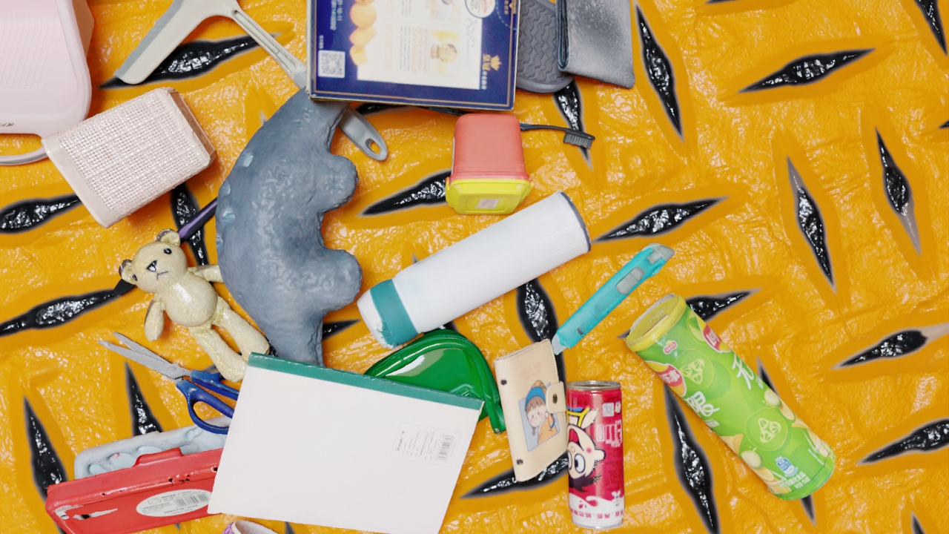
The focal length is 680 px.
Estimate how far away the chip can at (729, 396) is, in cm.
65.5
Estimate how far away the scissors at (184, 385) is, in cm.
65.3
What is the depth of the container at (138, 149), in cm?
62.4
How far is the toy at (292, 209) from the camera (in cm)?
62.7
